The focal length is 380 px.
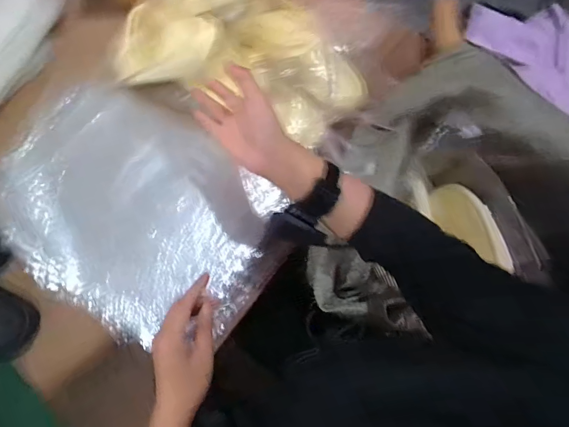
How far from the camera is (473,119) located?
1.900 ft

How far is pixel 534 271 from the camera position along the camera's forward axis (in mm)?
574

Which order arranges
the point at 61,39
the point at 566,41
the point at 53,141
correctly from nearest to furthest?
1. the point at 53,141
2. the point at 61,39
3. the point at 566,41

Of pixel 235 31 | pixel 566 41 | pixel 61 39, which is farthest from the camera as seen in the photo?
pixel 566 41

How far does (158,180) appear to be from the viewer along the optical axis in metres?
0.584

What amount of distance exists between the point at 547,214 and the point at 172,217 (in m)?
0.558

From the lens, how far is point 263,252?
0.559 metres

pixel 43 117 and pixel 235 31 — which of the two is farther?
pixel 43 117

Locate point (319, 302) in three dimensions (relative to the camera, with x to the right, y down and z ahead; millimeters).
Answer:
(44, 121, 534)

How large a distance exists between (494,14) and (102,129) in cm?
78.3

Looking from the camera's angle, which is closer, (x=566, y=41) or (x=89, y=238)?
(x=89, y=238)

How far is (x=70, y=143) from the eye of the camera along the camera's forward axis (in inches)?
22.89

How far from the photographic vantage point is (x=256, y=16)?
1.708 ft

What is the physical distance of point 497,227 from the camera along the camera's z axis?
58.9 centimetres

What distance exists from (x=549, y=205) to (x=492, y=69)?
21.2 centimetres

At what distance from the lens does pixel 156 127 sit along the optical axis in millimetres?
586

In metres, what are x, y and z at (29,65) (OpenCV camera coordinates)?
(-0.435, -0.252, 0.607)

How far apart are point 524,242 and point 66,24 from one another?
2.639ft

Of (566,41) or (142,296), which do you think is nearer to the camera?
(142,296)

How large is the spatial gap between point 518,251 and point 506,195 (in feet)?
0.263

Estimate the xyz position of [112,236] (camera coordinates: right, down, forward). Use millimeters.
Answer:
(-260, 35, 552)

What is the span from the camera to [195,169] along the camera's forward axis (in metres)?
0.582

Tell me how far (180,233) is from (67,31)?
0.427 meters
